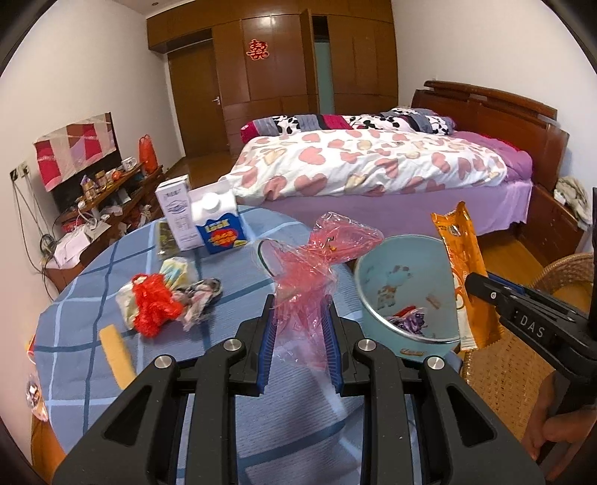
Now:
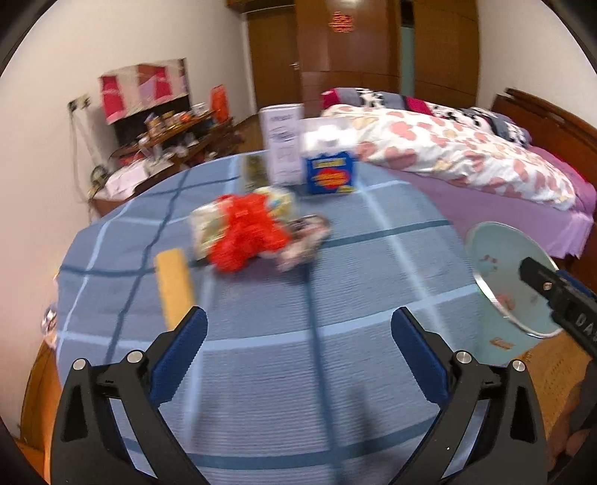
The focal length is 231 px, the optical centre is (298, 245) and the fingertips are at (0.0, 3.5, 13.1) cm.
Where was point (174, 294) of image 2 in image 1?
[117, 360]
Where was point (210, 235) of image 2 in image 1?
[134, 309]
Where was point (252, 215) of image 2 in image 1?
[151, 294]
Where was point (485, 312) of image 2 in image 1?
[377, 333]
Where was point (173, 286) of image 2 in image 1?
[115, 354]
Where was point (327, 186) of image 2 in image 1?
[223, 244]
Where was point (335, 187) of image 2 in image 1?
[229, 243]
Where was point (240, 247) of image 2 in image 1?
[151, 319]
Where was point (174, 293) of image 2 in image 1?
[117, 359]
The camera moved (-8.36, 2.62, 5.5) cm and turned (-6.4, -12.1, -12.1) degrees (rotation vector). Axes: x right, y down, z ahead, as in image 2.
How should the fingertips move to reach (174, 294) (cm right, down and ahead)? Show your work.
In image 1: (117, 360)
Lens distortion: too large to triangulate
Estimated depth ≈ 19.1 cm
Right of the camera ≈ -11.7 cm
Down from the camera ≈ 4.7 cm
From the fingertips = (right, down, depth) - fingertips = (-11.7, 4.7, 19.1) - (0.0, 3.5, 13.1) = (-11.7, 1.2, 6.0) cm
Would the fingertips close on that exact spot? no
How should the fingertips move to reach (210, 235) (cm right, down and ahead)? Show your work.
In image 1: (134, 309)
Lens distortion: too large to triangulate
Estimated depth ≈ 24.7 cm
Right of the camera ≈ -10.0 cm
Down from the camera ≈ -1.0 cm
From the fingertips = (right, down, depth) - fingertips = (-10.0, -1.0, 24.7) - (0.0, 3.5, 13.1) = (-10.0, -4.5, 11.6) cm
Would the fingertips close on that exact spot? no
